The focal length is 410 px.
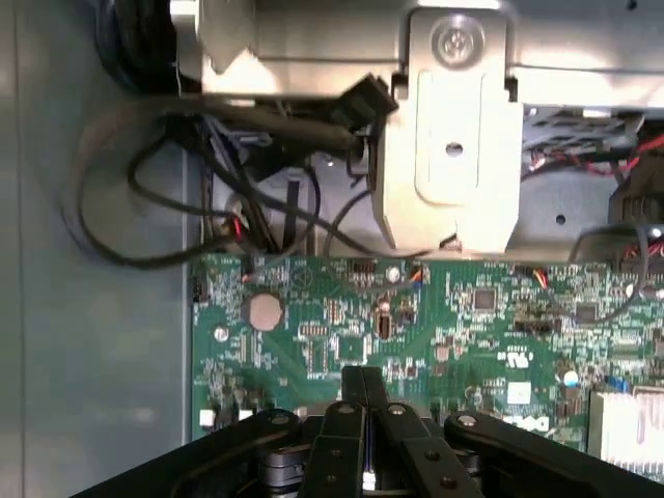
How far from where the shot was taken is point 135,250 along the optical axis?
0.16 m

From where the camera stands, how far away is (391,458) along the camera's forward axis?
3.62 inches

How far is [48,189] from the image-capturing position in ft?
0.36

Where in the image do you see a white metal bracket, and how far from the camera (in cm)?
(451, 134), 14.3 cm

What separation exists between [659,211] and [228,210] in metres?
0.20

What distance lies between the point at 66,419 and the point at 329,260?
140 mm

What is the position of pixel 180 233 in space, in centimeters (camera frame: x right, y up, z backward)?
(-7.9, 1.0, -21.2)

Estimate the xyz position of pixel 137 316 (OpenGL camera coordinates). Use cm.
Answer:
(-7.9, -2.6, -16.6)

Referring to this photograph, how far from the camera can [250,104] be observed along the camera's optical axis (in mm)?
148

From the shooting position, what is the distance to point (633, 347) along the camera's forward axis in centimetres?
23.2

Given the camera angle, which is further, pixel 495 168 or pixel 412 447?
pixel 495 168

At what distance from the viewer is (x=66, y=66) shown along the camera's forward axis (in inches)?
4.55

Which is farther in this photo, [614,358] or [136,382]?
[614,358]

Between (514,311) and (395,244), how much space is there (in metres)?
0.12

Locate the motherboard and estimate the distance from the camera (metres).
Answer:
[455,321], 0.230 metres

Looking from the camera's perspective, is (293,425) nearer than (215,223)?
Yes

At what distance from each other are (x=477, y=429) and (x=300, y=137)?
0.10 meters

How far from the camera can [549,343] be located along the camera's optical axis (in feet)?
0.76

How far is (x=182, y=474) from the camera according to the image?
7.7 centimetres
